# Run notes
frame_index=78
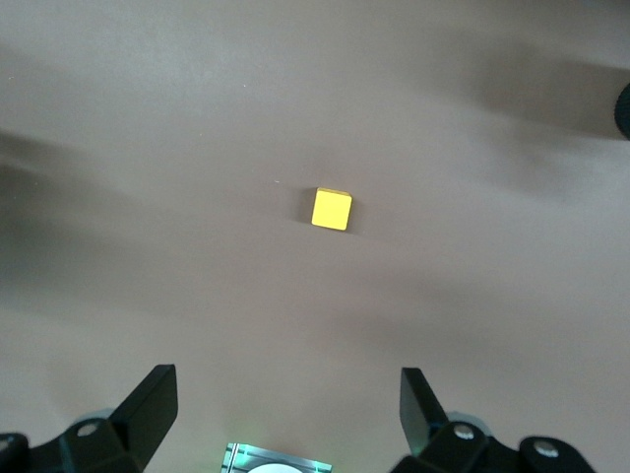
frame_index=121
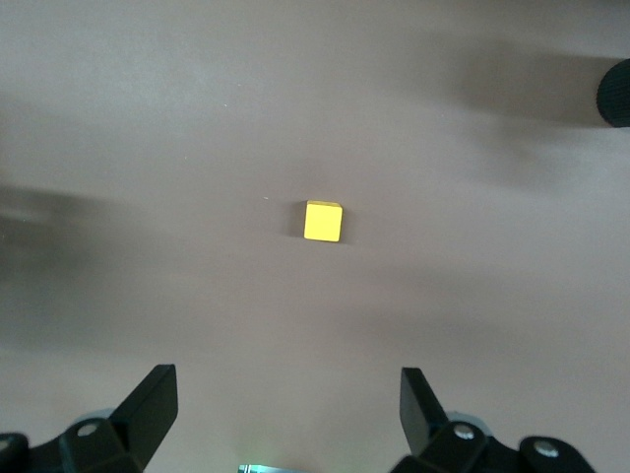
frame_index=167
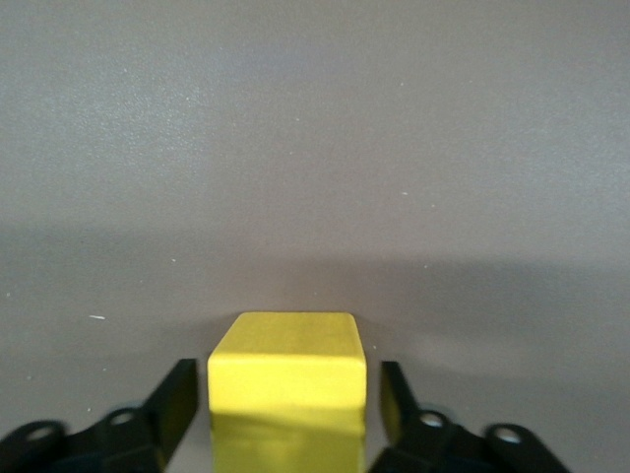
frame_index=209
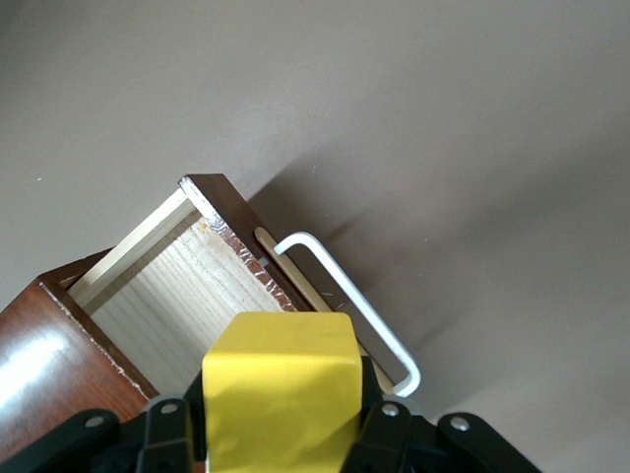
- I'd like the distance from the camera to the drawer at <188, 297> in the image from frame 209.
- 357 mm
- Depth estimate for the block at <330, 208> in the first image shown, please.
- 539 mm
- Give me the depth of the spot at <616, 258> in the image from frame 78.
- 603 mm
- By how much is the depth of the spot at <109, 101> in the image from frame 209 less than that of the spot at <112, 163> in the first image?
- 117 mm
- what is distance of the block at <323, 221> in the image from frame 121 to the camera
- 535 mm
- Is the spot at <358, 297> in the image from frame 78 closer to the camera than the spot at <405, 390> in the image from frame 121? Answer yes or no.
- No
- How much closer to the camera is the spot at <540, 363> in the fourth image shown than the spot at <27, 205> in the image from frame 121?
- 120 mm
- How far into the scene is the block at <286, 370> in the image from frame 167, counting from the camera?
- 118 mm
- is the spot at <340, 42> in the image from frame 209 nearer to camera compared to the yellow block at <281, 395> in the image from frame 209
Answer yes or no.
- No
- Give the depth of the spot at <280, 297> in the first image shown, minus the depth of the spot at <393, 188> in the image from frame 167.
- 461 mm
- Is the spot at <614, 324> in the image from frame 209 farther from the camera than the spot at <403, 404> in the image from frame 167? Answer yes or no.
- Yes
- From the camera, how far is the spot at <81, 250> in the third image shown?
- 161 mm
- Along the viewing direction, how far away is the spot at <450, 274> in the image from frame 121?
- 605 mm
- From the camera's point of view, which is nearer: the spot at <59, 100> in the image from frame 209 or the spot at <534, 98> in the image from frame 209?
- The spot at <534, 98> in the image from frame 209
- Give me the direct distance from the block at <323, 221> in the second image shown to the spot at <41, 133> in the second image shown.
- 429 mm
